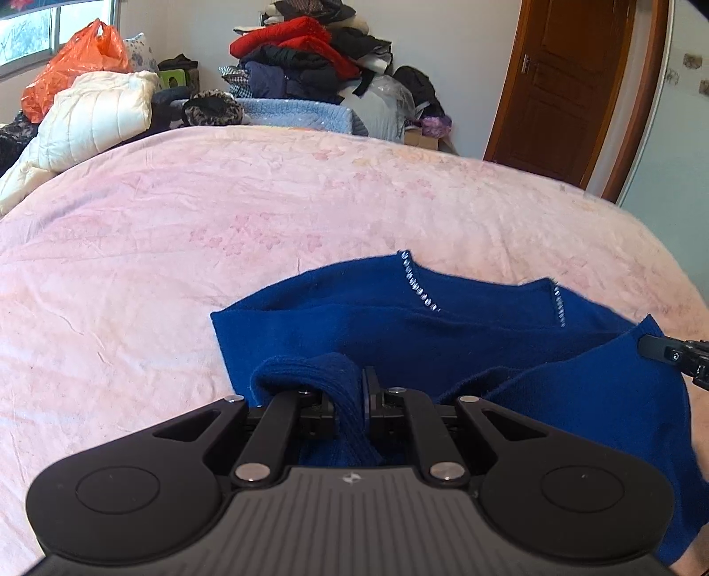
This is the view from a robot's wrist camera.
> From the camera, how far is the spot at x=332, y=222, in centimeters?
~36.7 cm
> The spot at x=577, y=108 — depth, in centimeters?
~170.9 cm
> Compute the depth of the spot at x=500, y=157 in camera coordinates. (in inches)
~83.4 in
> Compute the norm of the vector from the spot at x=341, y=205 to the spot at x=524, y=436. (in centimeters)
~36.3 cm
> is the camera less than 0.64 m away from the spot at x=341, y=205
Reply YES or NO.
YES
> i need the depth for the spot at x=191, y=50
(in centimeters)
~185.9 cm
